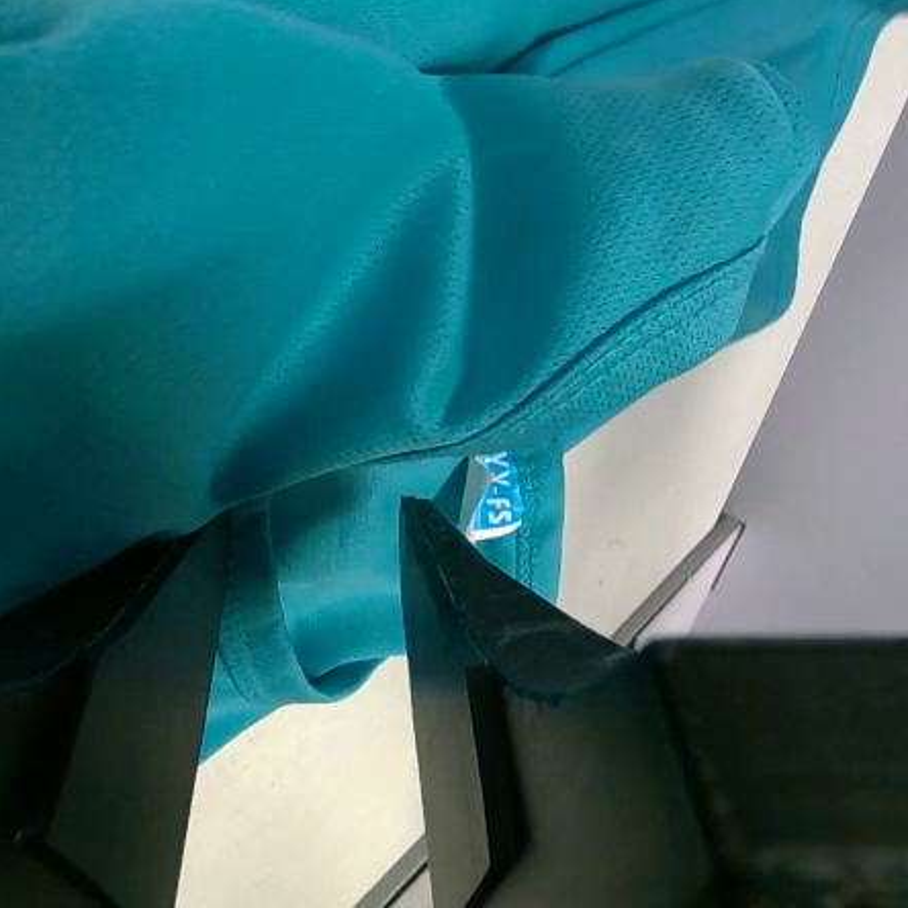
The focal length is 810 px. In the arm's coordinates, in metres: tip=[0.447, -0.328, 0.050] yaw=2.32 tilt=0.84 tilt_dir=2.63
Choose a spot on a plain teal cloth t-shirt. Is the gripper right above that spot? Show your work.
Plain teal cloth t-shirt: pixel (111, 238)
Going straight down, the gripper lands at: (296, 506)
Gap right in the image ≈ -0.031 m
Gap up in the image ≈ 0.067 m
Image right, in the arm's axes = (cos(yaw), sin(yaw)) = (cos(2.32), sin(2.32)) = (-0.681, 0.732)
Image up, in the arm's axes = (-sin(yaw), cos(yaw)) = (-0.732, -0.681)
Move = gap right × image right + gap up × image up = -0.031 × (-0.681, 0.732) + 0.067 × (-0.732, -0.681) = (-0.028, -0.068) m
Goal = tip + move = (0.447, -0.328) + (-0.028, -0.068) = (0.419, -0.396) m
Length of the move = √((-0.028)² + (-0.068)²) = 0.074 m
Lined up (within 0.02 m)? 0.074 ≥ 0.02, so no
